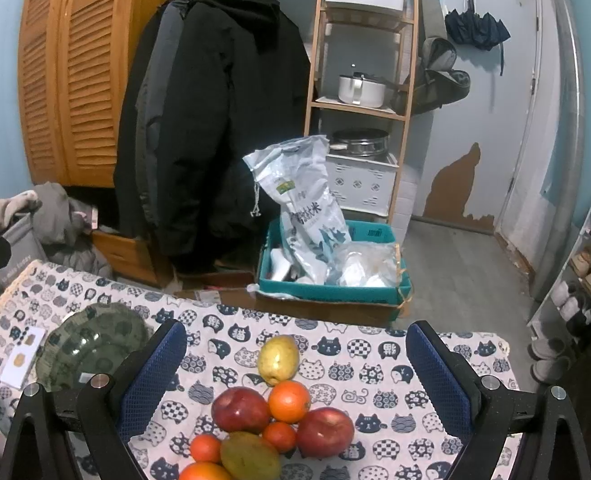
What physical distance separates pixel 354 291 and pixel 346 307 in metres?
0.053

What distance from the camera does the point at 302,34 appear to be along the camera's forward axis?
85.9 cm

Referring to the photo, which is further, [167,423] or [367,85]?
[367,85]

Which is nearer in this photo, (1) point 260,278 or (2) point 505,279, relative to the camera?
(1) point 260,278

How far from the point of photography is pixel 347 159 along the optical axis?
2.473 feet

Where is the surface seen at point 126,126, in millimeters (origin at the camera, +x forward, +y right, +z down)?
(616, -462, -315)

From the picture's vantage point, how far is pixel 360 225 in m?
0.809

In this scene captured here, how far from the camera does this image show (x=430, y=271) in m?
1.260

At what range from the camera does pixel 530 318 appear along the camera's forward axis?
0.956m

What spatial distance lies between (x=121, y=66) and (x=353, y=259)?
2.759 ft

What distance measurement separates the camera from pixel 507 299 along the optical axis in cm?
108.5

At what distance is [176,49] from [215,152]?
1.007 ft

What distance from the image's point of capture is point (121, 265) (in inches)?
38.51

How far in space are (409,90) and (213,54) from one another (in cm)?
53.8

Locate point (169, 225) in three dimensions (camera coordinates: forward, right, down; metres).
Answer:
(0.667, -0.323, -0.038)

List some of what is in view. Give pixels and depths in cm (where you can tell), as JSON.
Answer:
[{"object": "cloth", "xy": [399, 406], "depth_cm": 35.6}, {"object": "pipe", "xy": [566, 135]}, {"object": "door", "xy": [490, 113], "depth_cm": 122.4}, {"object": "fruit", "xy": [264, 424], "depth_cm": 29.2}]

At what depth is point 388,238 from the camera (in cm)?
78.2

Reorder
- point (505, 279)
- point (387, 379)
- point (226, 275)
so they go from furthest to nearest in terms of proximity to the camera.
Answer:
point (505, 279) > point (226, 275) > point (387, 379)
